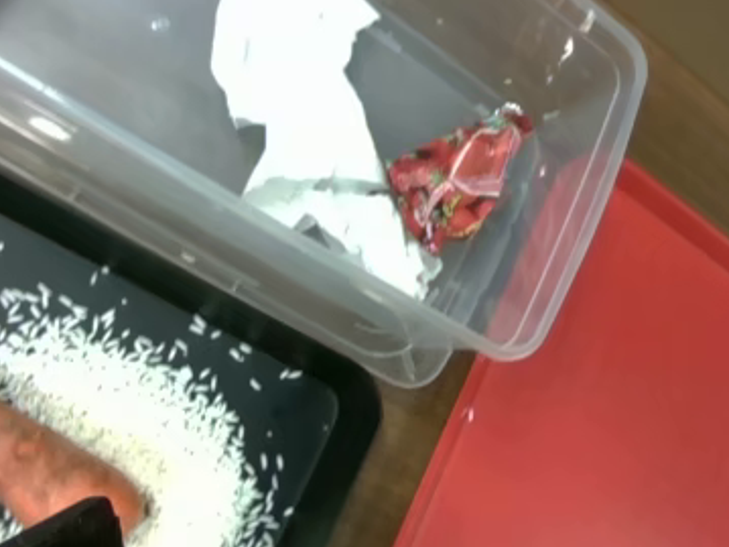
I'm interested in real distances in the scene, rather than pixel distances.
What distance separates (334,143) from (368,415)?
0.135 m

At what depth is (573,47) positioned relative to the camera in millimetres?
342

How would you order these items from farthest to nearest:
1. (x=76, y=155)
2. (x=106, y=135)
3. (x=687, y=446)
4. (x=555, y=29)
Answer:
(x=687, y=446) > (x=555, y=29) > (x=76, y=155) > (x=106, y=135)

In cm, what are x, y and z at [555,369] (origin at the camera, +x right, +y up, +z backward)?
(11.8, -5.9, -39.3)

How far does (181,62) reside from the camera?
355mm

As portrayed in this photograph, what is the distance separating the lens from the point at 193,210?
0.290m

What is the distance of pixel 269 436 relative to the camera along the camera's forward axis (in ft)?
1.094

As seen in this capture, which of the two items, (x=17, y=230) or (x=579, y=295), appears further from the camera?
(x=579, y=295)

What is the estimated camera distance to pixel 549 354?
39.3cm

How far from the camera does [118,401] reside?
316 millimetres

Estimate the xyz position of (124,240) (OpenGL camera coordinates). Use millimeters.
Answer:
(-106, 14, -311)

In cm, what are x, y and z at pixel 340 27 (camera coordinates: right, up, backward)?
(-1.2, 13.1, -36.2)

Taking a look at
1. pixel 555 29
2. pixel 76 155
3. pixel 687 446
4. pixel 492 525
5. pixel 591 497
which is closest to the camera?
pixel 76 155

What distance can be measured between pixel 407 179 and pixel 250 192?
0.257 ft

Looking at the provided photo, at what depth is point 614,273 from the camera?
1.377 ft

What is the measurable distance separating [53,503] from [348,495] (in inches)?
5.11

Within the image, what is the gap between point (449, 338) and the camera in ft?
0.904

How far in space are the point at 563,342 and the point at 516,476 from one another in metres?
0.087

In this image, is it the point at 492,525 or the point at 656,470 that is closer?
the point at 492,525

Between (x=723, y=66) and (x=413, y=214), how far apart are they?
0.983 ft

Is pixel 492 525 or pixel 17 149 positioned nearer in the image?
pixel 17 149

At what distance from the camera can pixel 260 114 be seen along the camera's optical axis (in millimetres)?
325

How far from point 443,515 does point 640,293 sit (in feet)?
0.650
